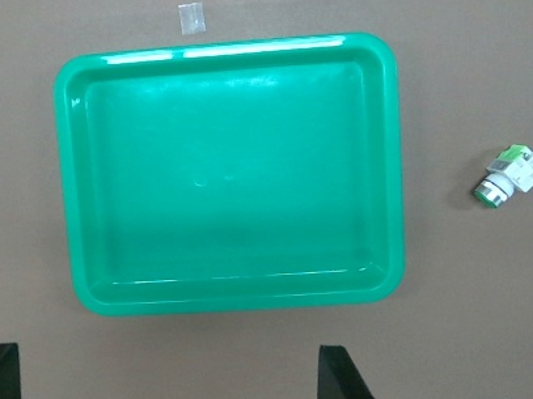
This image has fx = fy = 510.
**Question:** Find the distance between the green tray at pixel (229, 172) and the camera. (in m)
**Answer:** about 0.523 m

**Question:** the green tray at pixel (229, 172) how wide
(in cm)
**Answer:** about 33.0 cm

